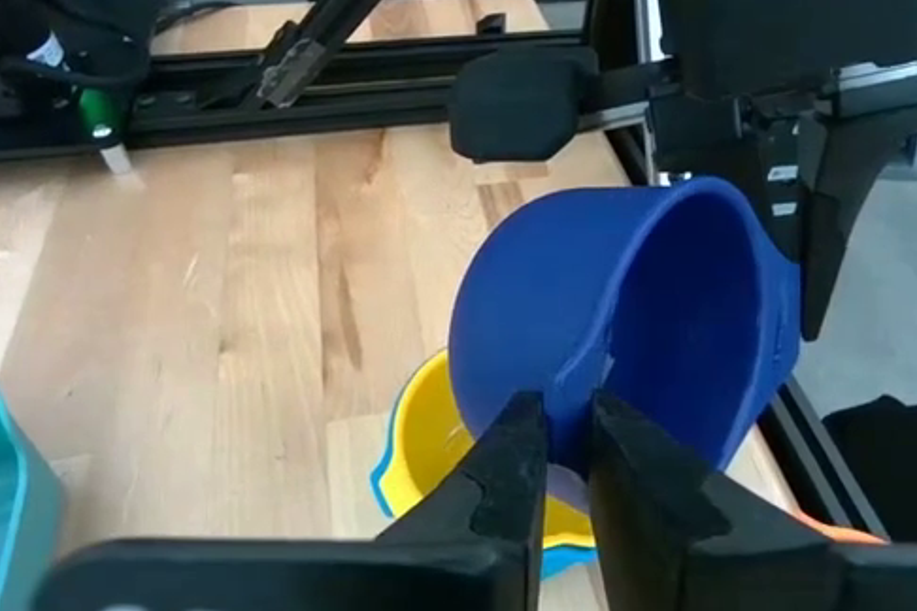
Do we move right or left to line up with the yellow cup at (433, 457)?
left
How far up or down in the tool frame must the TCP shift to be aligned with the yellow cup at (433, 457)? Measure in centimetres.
down: 7.6
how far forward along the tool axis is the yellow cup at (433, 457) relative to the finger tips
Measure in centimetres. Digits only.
10.1
